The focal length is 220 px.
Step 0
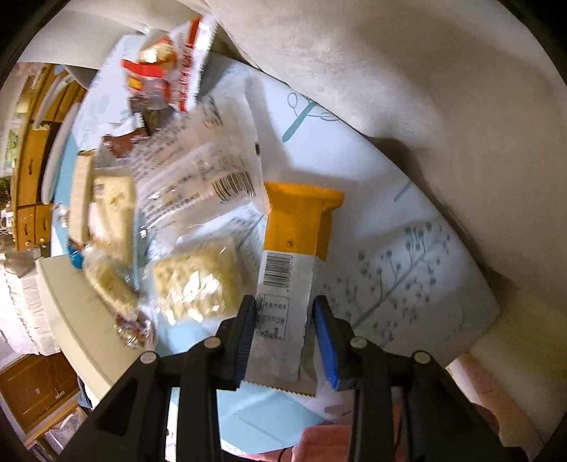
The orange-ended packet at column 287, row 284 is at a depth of 0.116 metres.
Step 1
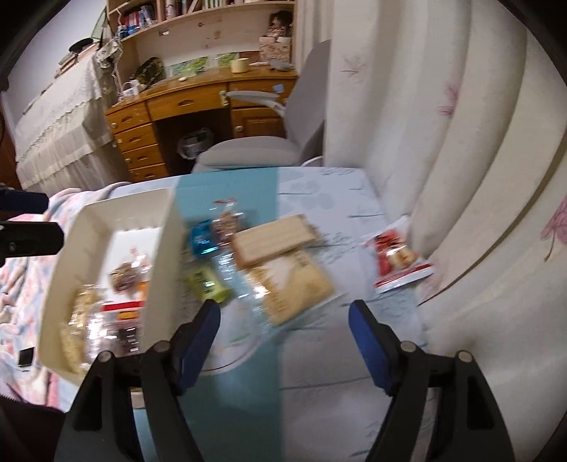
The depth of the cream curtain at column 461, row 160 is 0.167 metres.
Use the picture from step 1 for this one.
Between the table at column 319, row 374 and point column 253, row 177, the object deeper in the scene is point column 253, row 177.
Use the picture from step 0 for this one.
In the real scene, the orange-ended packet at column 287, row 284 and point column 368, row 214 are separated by 0.071 metres, point to point.
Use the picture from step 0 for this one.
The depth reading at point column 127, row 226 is 0.159 metres.
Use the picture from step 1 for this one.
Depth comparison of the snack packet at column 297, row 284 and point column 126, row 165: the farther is point column 126, row 165.
